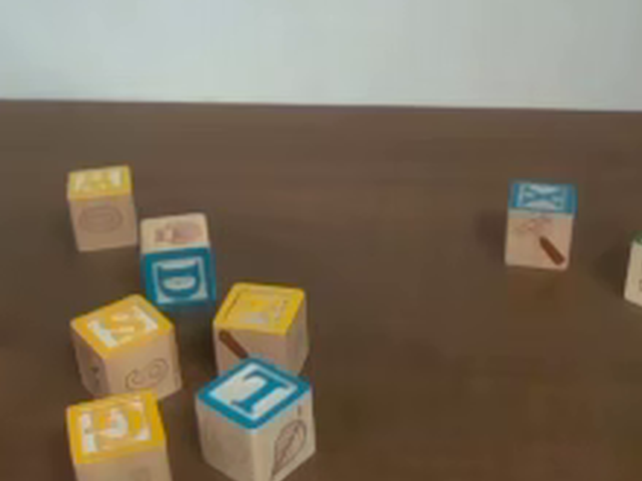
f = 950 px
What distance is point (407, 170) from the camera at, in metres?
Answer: 0.548 m
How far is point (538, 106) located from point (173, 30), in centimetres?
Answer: 24.4 cm
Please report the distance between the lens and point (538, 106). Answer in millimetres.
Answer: 616 mm
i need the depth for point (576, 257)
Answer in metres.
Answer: 0.461 m
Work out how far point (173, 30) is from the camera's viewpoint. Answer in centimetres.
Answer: 61.8 cm
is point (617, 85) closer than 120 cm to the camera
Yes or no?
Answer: Yes
